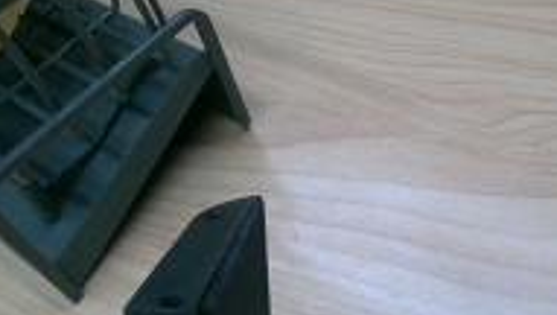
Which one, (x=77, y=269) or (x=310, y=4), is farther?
(x=310, y=4)

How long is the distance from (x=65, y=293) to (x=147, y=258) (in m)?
0.029

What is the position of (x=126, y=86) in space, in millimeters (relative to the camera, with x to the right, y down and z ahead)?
(-52, -24, 237)

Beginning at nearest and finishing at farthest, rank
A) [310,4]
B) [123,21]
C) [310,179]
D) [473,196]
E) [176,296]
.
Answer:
[176,296], [473,196], [310,179], [123,21], [310,4]

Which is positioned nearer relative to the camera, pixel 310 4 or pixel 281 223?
pixel 281 223

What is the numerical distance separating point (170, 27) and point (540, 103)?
135mm

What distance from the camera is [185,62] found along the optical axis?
9.06 inches

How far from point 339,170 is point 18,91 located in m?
0.115

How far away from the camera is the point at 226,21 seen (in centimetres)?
31.0

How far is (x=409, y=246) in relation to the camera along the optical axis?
20.7cm

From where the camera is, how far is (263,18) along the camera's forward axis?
0.998 ft

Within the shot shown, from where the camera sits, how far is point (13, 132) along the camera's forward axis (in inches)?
9.04

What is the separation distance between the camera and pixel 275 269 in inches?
8.49

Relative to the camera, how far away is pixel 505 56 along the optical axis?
252 millimetres

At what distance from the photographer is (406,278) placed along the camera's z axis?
200 mm

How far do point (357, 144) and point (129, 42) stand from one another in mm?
92

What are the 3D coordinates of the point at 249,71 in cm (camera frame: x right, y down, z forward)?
(-1.1, -3.6, 28.3)

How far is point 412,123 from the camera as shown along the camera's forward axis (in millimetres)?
241

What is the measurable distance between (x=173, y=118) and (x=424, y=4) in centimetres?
12.6

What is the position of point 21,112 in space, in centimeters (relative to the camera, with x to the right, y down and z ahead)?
(-8.6, -1.4, 23.4)

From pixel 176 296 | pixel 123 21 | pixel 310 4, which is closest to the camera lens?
pixel 176 296

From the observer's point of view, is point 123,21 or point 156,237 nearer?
point 156,237
